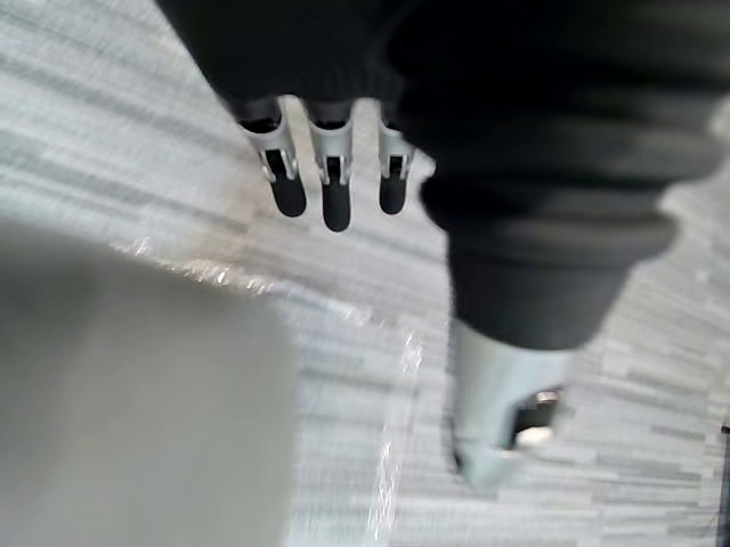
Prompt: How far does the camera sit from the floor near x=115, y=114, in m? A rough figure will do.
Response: Maybe 0.50 meters.

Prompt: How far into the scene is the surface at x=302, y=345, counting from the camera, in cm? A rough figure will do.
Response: About 59 centimeters.

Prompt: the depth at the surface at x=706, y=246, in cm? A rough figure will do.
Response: Somewhere near 121 centimeters.

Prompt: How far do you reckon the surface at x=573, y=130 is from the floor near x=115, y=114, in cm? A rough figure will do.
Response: 64 centimeters

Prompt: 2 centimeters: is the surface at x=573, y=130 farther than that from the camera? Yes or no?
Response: yes

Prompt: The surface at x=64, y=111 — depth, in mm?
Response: It's roughly 471 millimeters from the lens.

